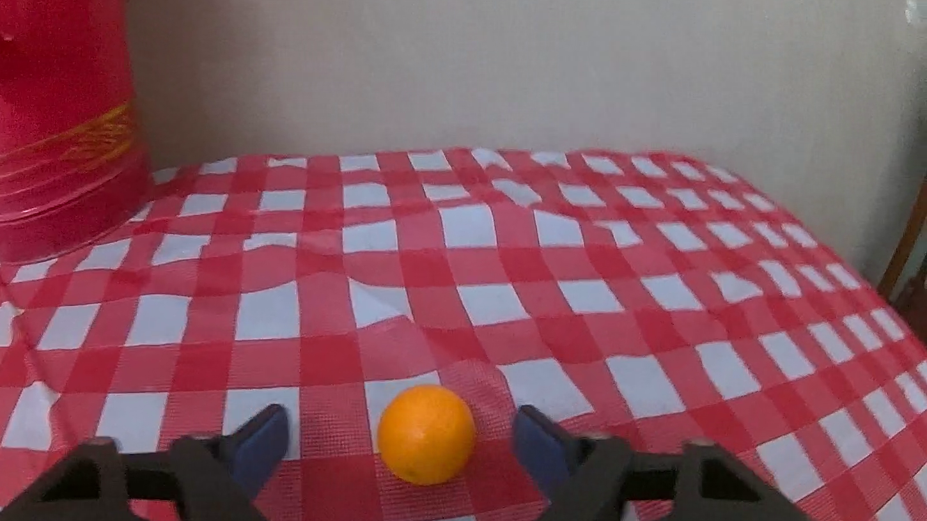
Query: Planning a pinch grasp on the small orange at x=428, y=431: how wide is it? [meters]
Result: Approx. 0.031 meters.
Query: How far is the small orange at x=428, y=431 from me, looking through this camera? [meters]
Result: Approx. 0.142 meters.
